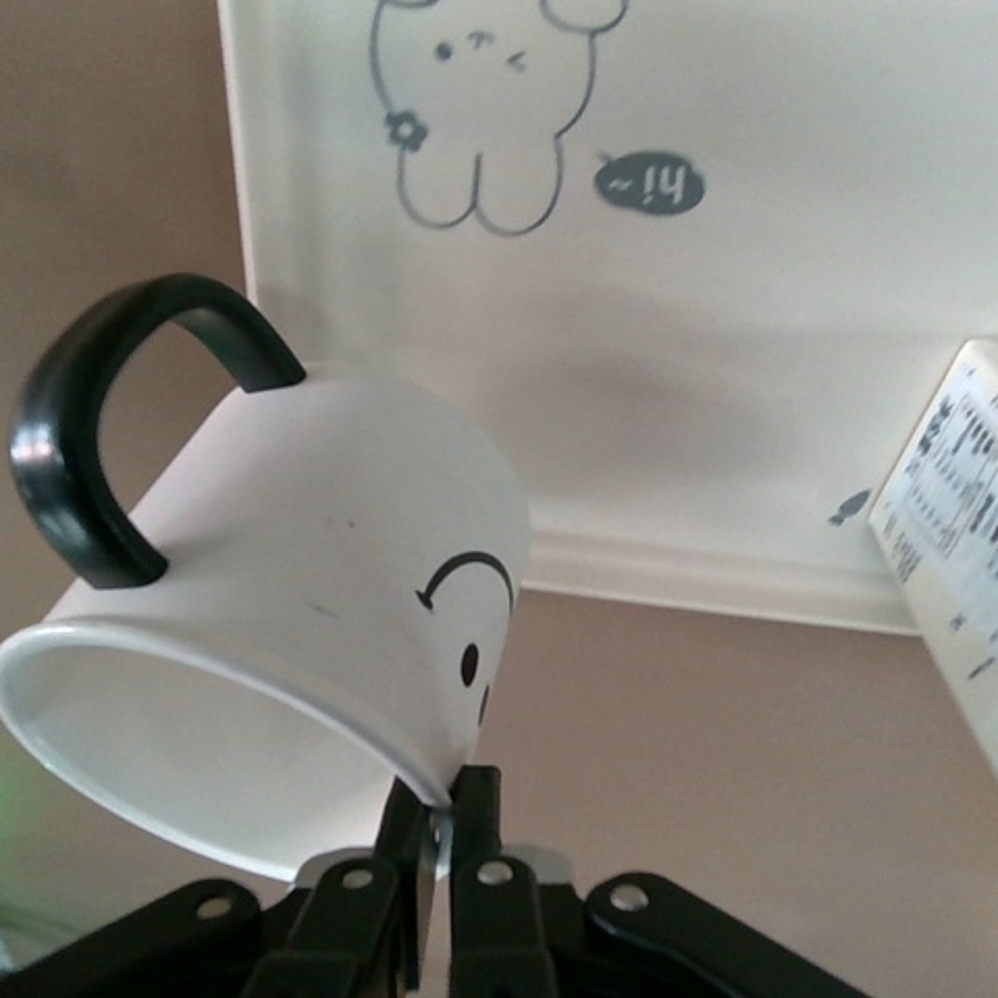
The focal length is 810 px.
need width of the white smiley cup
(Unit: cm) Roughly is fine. 9 cm
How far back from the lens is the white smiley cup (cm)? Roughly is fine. 13 cm
